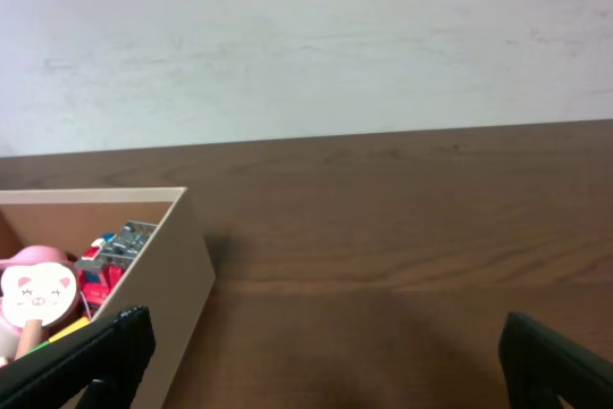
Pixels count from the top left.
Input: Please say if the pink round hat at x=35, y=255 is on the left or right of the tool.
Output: Left, judging by the image.
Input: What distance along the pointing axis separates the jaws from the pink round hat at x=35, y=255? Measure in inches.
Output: It's 7.1 inches.
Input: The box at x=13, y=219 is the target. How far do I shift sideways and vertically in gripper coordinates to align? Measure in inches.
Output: It's 10.7 inches left and 3.0 inches down in the gripper's frame.
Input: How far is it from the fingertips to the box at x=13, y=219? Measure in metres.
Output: 0.353 metres in a straight line.
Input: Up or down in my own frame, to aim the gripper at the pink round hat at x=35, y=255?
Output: Move down.
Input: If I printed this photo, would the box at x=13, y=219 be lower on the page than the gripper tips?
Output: No.
